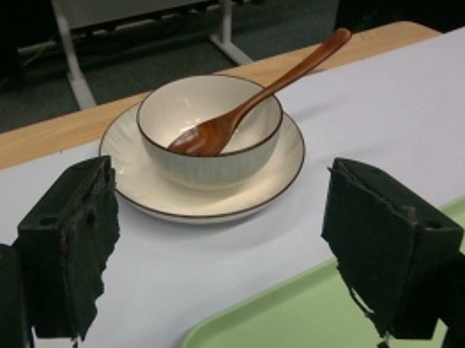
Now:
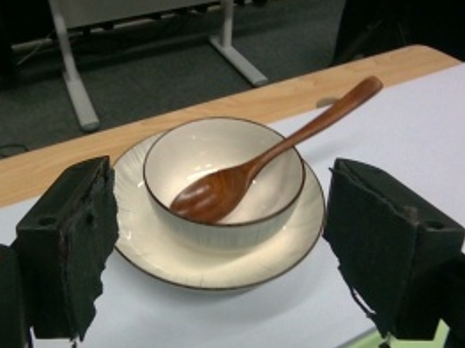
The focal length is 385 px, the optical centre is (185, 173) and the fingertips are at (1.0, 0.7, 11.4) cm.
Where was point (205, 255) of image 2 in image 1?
[196, 192]
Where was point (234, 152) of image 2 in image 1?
[220, 105]
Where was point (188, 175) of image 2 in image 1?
[180, 129]
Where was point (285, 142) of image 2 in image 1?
[265, 91]
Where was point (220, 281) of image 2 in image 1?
[210, 212]
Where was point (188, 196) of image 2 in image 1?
[180, 143]
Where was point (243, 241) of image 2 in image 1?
[227, 172]
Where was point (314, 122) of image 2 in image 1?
[291, 72]
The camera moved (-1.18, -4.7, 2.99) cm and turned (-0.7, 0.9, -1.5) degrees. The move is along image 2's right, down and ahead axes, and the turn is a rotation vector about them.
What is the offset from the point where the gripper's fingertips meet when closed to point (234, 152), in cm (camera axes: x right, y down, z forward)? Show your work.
In image 1: (220, 105)
Lens distortion: small
With the camera's turn undone = (220, 105) rotated by (0.7, -0.9, 1.5) degrees = (216, 101)
Shift in y = 101 - 152 = -51 px
Pixels from centre = 101 - 173 = -72 px
Depth = (focal length * move down - pixels from centre * move ahead) / shift = (385 * (-4.7) - (-72) * 2.99) / (-51) = (-1809.5 - (-215.28)) / (-51) = -1594.22 / (-51) = 31.3 cm
Right of the camera = (x - centre x) * depth / focal length = (234 - 185) * 31.3 / 385 = 4.0 cm
Down from the camera = (y - centre y) * depth / focal length = (152 - 173) * 31.3 / 385 = -1.7 cm
From the fingertips = (right, down, depth) - fingertips = (4.0, -1.7, 31.3) - (1.0, 0.7, 11.4) = (3.0, -2.4, 19.9) cm
If I closed now, would that point be between the fingertips? no
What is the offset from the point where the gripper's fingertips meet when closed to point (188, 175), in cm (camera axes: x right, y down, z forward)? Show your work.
In image 1: (180, 129)
Lens distortion: small
With the camera's turn undone = (180, 129) rotated by (0.7, -0.9, 1.5) degrees = (175, 124)
Shift in y = 124 - 175 = -51 px
Pixels from centre = 124 - 173 = -49 px
Depth = (focal length * move down - pixels from centre * move ahead) / shift = (385 * (-4.7) - (-49) * 2.99) / (-51) = (-1809.5 - (-146.51)) / (-51) = -1662.99 / (-51) = 32.6 cm
Right of the camera = (x - centre x) * depth / focal length = (188 - 185) * 32.6 / 385 = 0.3 cm
Down from the camera = (y - centre y) * depth / focal length = (175 - 173) * 32.6 / 385 = 0.2 cm
From the fingertips = (right, down, depth) - fingertips = (0.3, 0.2, 32.6) - (1.0, 0.7, 11.4) = (-0.7, -0.5, 21.2) cm
If I closed now, would that point be between the fingertips? no
